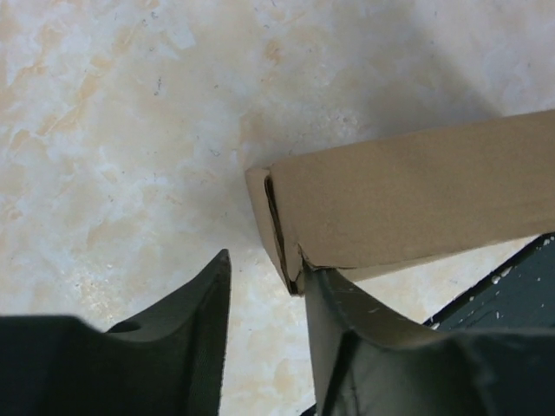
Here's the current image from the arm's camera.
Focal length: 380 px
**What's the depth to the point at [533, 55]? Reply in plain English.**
Close to 25.6cm.

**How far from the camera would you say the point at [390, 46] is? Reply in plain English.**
About 24.1cm.

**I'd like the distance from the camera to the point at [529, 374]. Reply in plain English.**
3.1cm from the camera.

